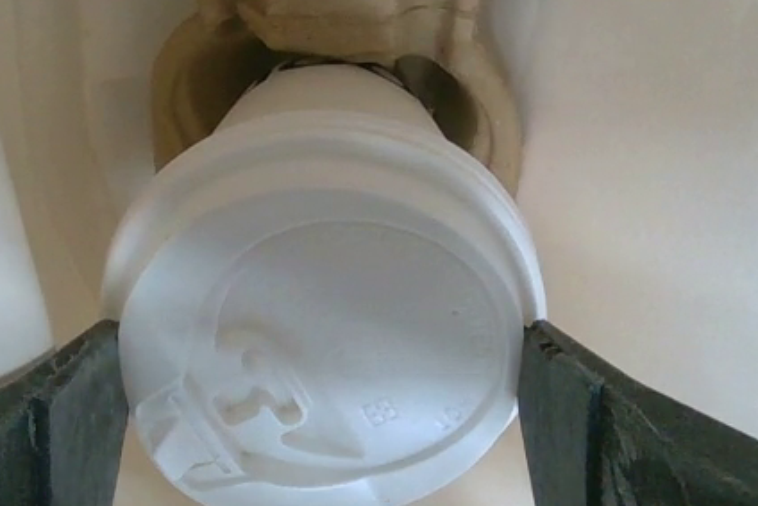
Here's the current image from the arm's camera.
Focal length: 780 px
Am I right that the white lid is wider than 10 cm? True or false?
false
How much distance separates the camera from the white lid in cm?
~14 cm
